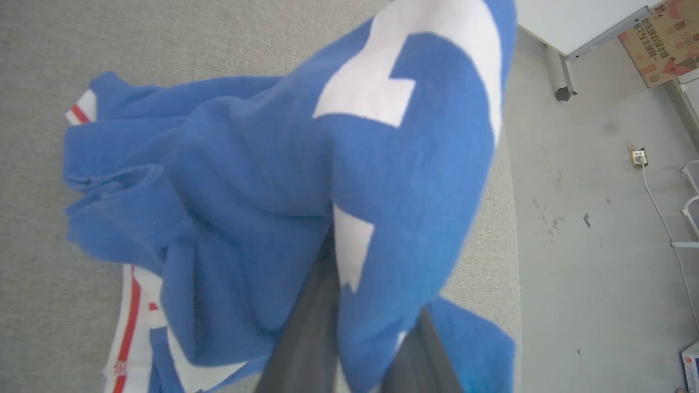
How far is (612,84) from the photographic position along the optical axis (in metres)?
1.389

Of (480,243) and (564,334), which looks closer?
(480,243)

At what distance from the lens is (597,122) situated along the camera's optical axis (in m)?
1.189

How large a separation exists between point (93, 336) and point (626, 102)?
2221mm

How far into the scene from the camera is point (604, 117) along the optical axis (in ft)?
4.086

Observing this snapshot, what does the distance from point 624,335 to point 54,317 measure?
1506 millimetres

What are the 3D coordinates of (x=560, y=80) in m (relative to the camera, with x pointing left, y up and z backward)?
(-0.837, 0.461, -1.026)

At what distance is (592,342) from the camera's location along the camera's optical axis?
2.809ft

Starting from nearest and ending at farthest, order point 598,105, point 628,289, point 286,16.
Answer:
point 286,16, point 628,289, point 598,105

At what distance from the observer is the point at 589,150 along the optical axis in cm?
109.9

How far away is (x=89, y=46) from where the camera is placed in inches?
5.95

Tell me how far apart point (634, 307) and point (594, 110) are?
0.871 meters

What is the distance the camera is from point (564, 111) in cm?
106.9

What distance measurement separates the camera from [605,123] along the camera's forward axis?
4.037ft

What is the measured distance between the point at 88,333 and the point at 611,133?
1.839m

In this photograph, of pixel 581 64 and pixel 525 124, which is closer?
pixel 525 124

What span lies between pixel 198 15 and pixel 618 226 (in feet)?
5.133

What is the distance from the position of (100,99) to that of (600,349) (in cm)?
135.0

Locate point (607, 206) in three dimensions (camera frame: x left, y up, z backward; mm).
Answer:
(-1081, -40, -1077)

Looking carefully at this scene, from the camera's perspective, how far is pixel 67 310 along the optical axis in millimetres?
131

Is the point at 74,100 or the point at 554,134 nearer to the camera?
the point at 74,100

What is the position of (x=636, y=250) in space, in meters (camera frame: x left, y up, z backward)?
(-1.283, -0.239, -1.132)

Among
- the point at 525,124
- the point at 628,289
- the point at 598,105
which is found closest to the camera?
the point at 525,124
